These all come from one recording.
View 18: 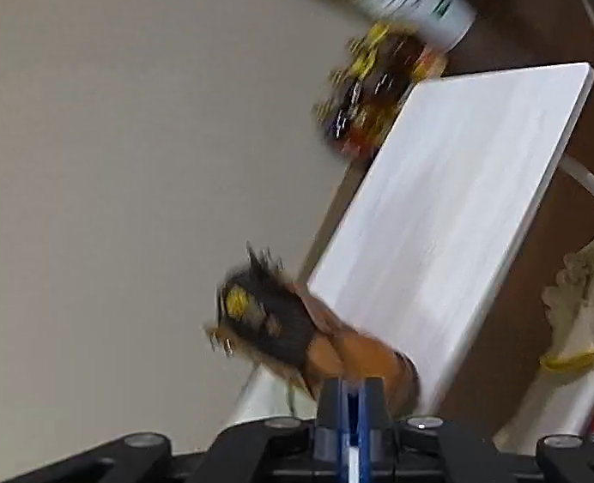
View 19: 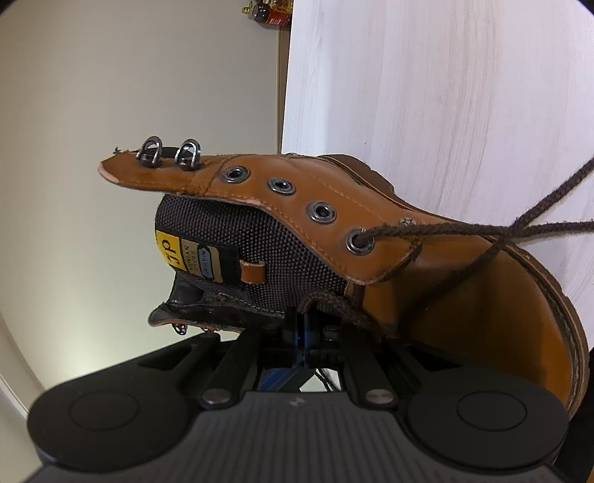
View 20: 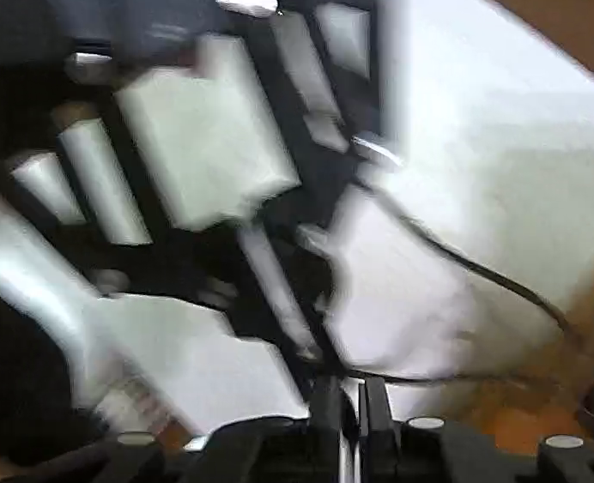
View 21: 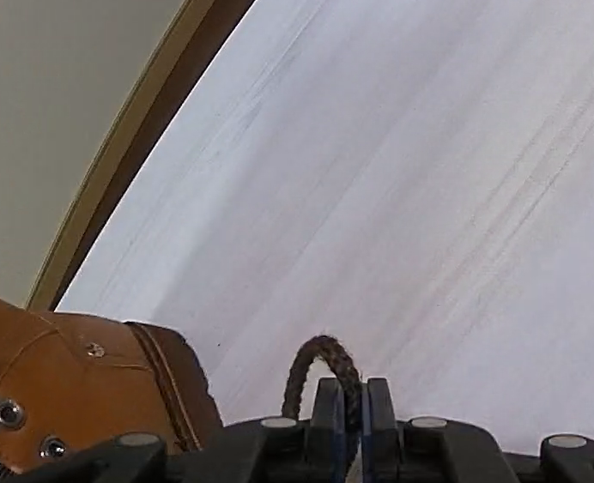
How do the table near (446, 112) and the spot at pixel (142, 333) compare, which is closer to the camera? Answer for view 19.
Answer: table near (446, 112)
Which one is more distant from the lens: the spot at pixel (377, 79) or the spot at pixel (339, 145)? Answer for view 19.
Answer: spot at pixel (339, 145)
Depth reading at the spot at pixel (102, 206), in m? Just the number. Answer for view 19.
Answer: 1.19
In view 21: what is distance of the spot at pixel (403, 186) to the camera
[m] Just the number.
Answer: 0.30
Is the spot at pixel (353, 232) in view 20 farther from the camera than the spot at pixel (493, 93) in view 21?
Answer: yes
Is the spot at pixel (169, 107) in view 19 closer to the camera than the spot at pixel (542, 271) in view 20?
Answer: no
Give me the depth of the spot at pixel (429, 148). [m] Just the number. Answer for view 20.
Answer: 0.43
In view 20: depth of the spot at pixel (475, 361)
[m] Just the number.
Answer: 0.37
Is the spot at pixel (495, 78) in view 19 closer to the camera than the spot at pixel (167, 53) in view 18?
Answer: yes
